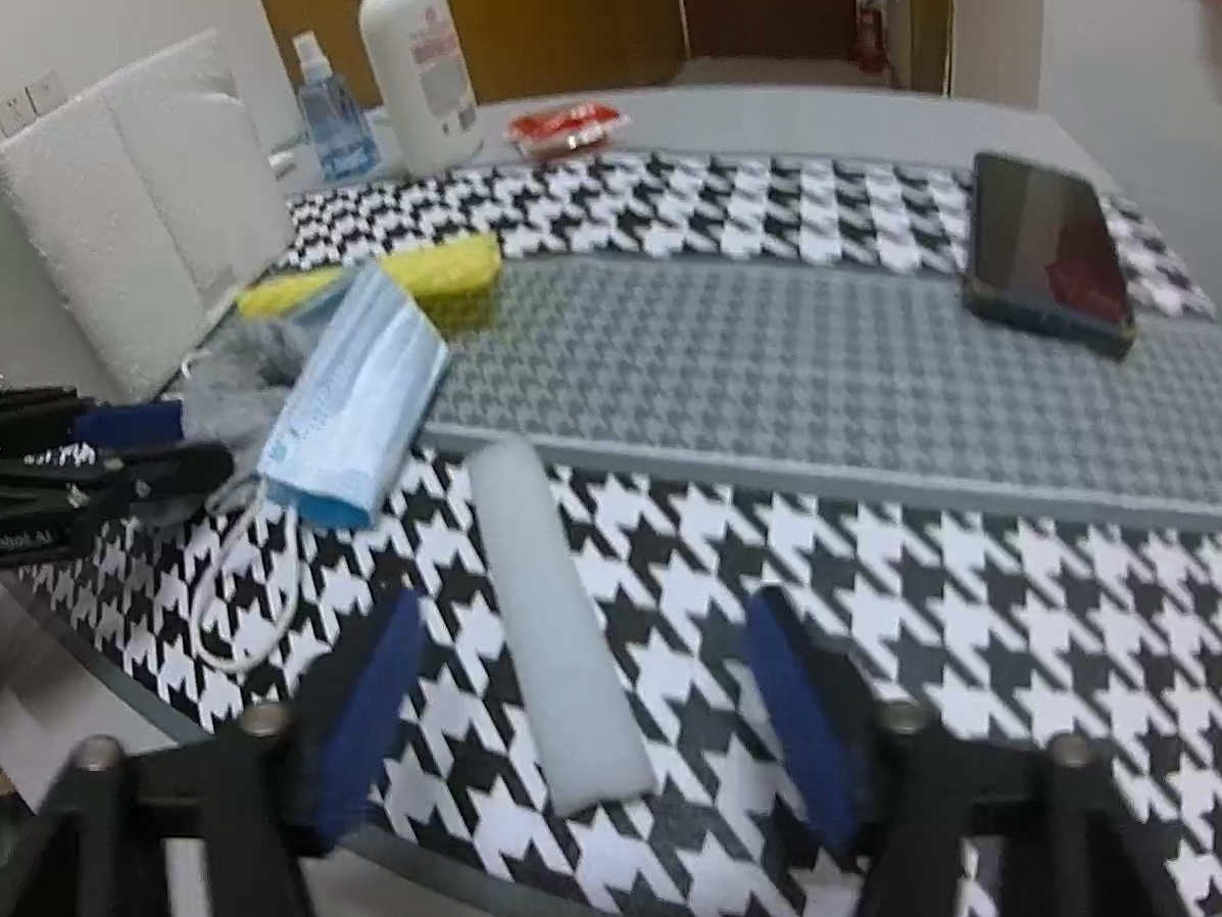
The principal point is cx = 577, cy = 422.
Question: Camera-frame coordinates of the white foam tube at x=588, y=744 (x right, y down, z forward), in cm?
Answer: (0.1, 6.7, 12.3)

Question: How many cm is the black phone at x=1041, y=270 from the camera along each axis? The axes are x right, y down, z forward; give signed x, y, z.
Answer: (19.0, -6.7, 20.0)

